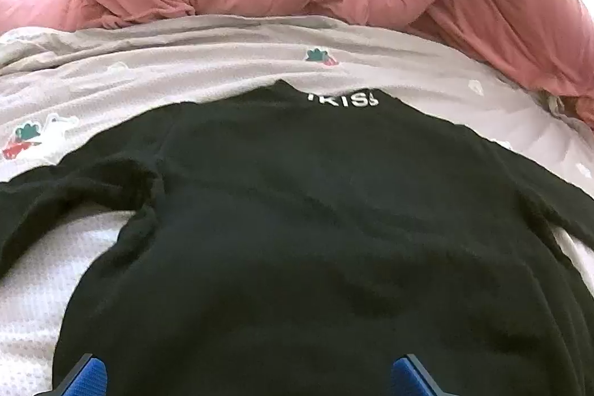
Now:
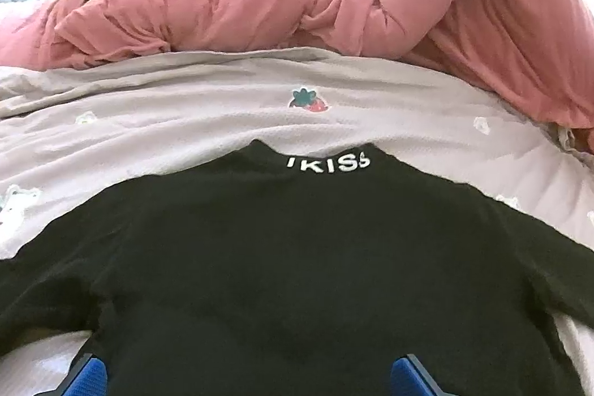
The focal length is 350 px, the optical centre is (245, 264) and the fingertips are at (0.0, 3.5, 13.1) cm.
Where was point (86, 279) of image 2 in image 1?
[138, 161]
